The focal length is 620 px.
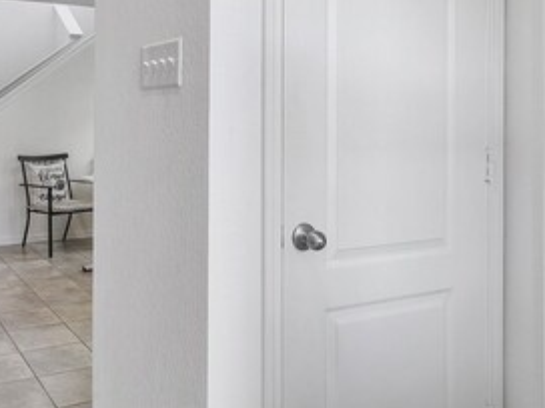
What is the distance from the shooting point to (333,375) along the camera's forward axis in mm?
1607

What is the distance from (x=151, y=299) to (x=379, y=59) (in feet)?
2.72

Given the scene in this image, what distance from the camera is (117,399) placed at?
179 centimetres

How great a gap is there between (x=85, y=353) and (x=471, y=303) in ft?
6.52

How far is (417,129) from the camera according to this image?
1.69m

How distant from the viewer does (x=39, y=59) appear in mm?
7282

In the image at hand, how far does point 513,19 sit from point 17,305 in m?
3.22

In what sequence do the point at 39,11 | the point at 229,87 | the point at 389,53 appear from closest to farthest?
the point at 229,87 < the point at 389,53 < the point at 39,11

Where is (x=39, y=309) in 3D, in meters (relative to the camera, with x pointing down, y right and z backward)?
(0.66, -1.45, -3.75)

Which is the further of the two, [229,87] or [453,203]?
[453,203]

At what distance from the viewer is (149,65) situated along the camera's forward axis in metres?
1.49

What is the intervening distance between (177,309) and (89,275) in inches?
133

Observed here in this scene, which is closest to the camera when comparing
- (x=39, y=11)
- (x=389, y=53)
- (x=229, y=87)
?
(x=229, y=87)

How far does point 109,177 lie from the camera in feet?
5.78

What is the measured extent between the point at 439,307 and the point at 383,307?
20cm

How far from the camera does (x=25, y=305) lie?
12.5ft

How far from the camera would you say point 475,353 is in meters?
1.91

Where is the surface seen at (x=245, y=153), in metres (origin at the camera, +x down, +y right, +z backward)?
(-0.11, -0.06, -1.36)

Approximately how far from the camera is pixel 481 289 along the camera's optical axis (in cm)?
191

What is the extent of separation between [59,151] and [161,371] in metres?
4.80

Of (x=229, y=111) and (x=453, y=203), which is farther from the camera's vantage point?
(x=453, y=203)

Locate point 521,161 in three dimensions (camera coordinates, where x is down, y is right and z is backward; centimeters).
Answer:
(-13, 67, -188)

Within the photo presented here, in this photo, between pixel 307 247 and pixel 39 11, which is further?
pixel 39 11
